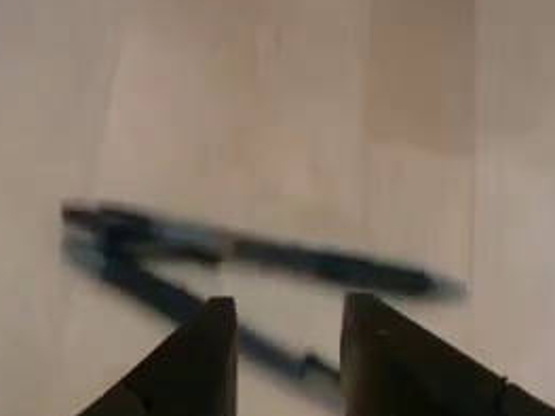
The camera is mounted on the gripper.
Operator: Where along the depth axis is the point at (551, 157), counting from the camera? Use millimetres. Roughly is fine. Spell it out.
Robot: Two hundred eighty-nine millimetres.
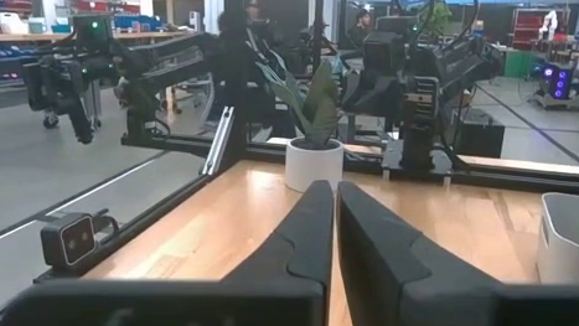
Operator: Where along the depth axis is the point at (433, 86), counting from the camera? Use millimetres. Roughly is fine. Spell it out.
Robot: Six hundred eight millimetres.
